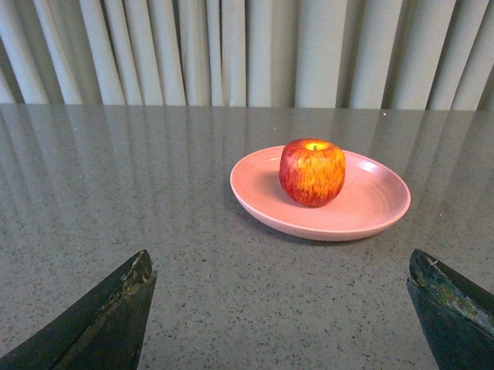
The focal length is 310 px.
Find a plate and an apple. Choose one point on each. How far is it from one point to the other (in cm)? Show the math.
Plate: at (370, 212), depth ≈ 32.9 cm
Apple: at (312, 172), depth ≈ 30.0 cm
Offset across the image ≈ 8.0 cm
Depth offset = 32.9 − 30.0 = 2.9 cm
Total distance = √(offset across the image² + depth offset²) = √(8.0² + 2.9²) = 8.5 cm
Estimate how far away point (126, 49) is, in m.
0.650
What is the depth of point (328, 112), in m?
0.681
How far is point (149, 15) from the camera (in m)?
0.621
